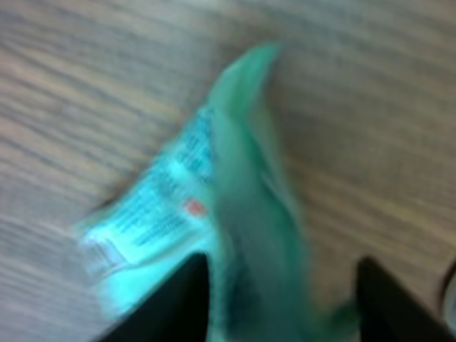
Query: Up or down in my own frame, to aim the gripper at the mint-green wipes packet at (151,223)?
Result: down
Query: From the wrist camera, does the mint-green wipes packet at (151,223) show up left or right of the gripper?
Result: left
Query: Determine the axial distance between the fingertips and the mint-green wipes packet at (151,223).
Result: ~5.1 centimeters
